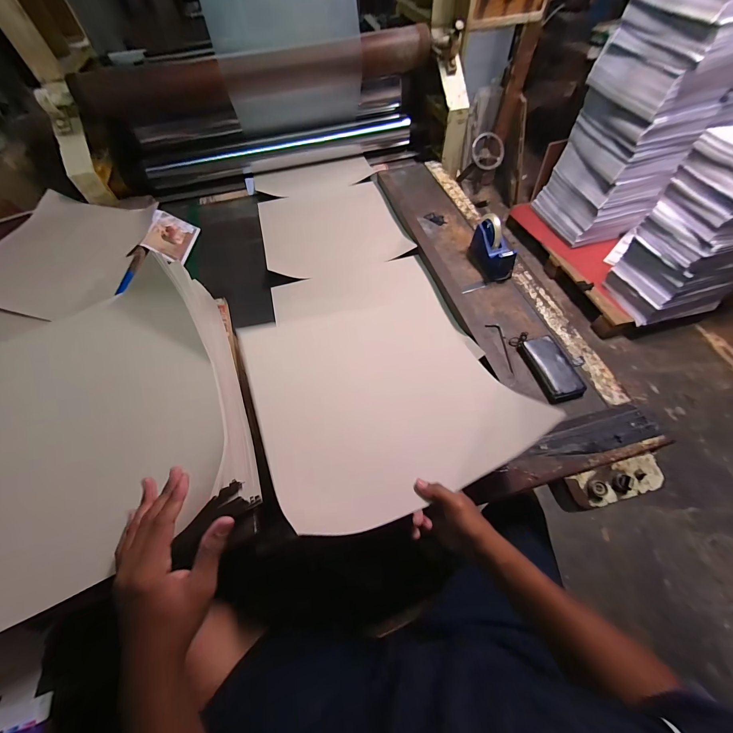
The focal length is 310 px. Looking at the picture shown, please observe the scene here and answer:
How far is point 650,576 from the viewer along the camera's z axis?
1.19 m

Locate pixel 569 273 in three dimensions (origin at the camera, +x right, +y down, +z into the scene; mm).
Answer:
(1218, -558, 1884)

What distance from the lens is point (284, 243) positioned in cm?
102.1

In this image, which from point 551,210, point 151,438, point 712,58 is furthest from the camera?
point 551,210

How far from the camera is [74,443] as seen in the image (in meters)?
0.52

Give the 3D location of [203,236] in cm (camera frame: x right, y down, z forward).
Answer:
(-53.4, -42.5, 103.1)

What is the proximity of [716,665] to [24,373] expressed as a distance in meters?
2.00

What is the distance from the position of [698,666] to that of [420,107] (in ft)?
7.21

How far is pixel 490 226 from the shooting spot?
0.87m

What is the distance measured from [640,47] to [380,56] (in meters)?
1.32

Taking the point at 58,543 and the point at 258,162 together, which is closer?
the point at 58,543

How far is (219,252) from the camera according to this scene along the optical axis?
3.254ft

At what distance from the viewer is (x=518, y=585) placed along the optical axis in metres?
0.39

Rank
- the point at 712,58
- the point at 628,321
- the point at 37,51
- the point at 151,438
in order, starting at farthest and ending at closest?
the point at 628,321 → the point at 712,58 → the point at 37,51 → the point at 151,438

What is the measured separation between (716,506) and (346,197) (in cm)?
189.8

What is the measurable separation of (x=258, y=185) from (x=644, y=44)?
1796 mm

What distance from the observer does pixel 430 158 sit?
1261 mm

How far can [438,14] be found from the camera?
42.43 inches

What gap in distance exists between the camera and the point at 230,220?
1.09 metres

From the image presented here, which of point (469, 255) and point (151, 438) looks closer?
point (151, 438)

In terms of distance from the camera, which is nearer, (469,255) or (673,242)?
(469,255)

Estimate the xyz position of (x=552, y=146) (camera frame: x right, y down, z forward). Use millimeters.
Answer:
(1236, -1459, 2088)

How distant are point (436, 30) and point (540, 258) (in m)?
1.43
